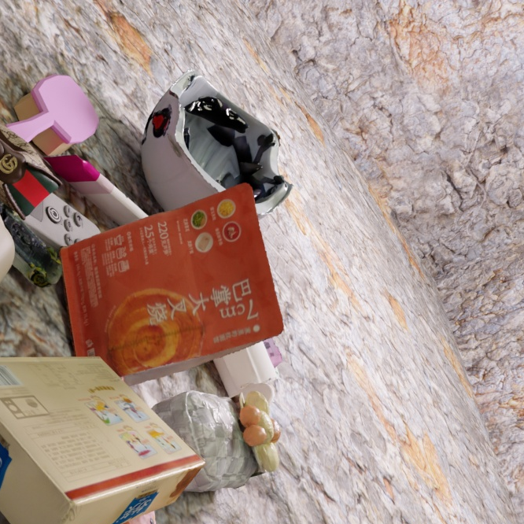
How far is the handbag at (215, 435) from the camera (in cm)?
81.1
